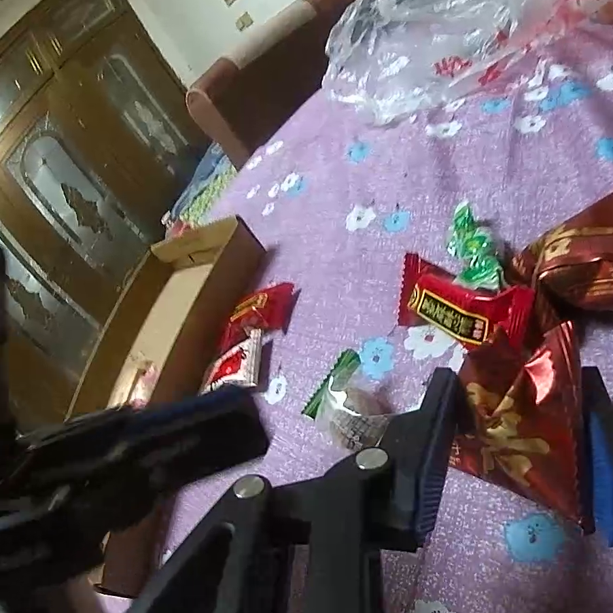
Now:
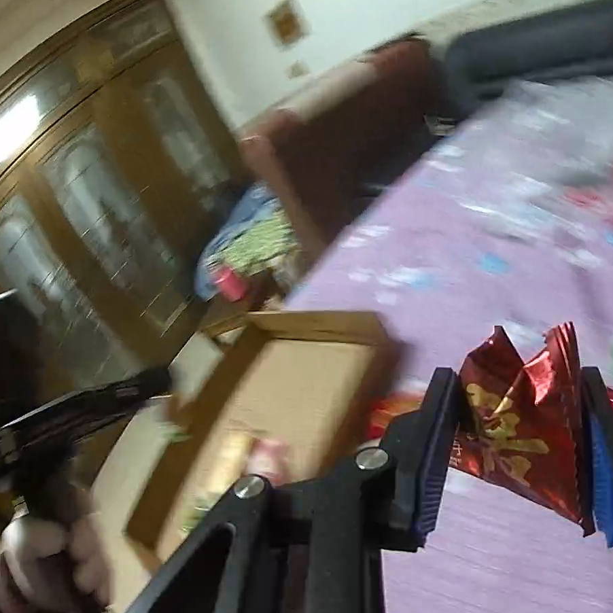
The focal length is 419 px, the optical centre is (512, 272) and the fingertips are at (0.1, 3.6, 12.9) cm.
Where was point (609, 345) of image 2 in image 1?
[454, 217]
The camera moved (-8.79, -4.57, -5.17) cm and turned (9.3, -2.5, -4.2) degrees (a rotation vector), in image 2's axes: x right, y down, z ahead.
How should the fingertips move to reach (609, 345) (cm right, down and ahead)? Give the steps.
Same point in image 1: (454, 217)
Lens distortion: small
Without the rotation = (454, 217) rotated by (-9.3, 2.5, 4.2) degrees = (475, 282)
Parallax in x = 475 - 609 = -134 px
Pixels from centre = 475 - 512 = -37 px
Depth = (focal length × move right - pixels from centre × move ahead) / parallax = (419 × (-8.79) - (-37) × (-5.17)) / (-134) = (-3683.01 - 191.29) / (-134) = -3874.3 / (-134) = 28.9 cm
Right of the camera ≈ 6.9 cm
Down from the camera ≈ 5.2 cm
From the fingertips = (right, down, depth) - fingertips = (6.9, 5.2, 28.9) - (0.1, 3.6, 12.9) = (6.8, 1.6, 16.0) cm
Between the fingers? no
